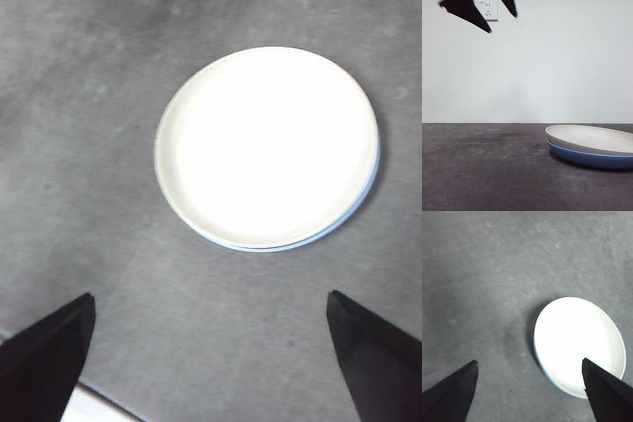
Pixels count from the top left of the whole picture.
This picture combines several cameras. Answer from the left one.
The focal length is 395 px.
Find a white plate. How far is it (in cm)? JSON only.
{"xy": [265, 146], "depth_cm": 39.8}
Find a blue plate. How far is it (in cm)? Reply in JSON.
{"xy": [361, 198], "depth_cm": 34.1}
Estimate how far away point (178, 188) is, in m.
0.39
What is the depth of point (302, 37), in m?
0.44
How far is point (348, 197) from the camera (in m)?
0.35
